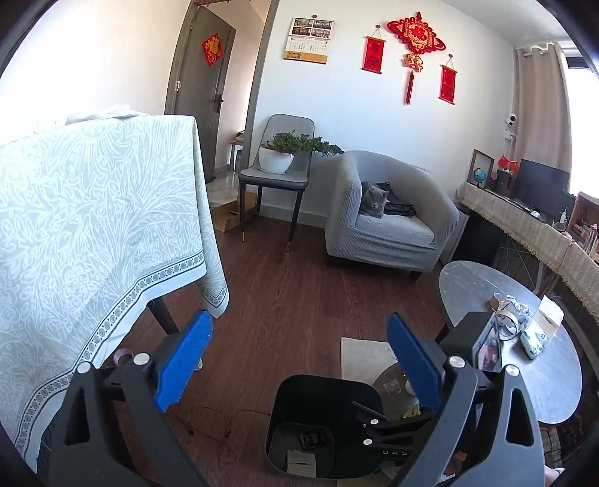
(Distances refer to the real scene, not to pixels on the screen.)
Q1. Please compute the straight-line distance between point (392, 124) and point (337, 158).
A1. Point (392, 124) and point (337, 158) sit about 1.7 ft from each other.

Q2. Seen from the camera, which is farther off, point (320, 251) or point (312, 282)?
A2. Comparing how far point (320, 251) and point (312, 282) are from the camera, the farther is point (320, 251).

Q3. Depth to point (392, 124), please.
A3. Point (392, 124) sits 4.6 ft from the camera.

Q4. what depth is point (337, 158) at
A4. Point (337, 158) sits 5.1 ft from the camera.

